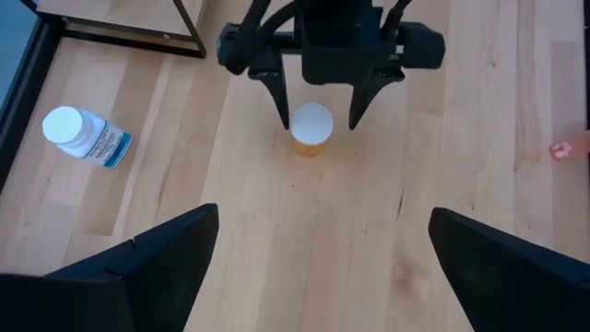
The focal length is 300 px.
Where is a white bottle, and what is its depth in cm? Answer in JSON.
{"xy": [88, 136], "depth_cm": 30.6}
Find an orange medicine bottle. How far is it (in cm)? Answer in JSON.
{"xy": [312, 131], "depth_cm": 31.0}
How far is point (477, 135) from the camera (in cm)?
37.9
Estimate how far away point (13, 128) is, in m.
0.365
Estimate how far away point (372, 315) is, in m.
0.334
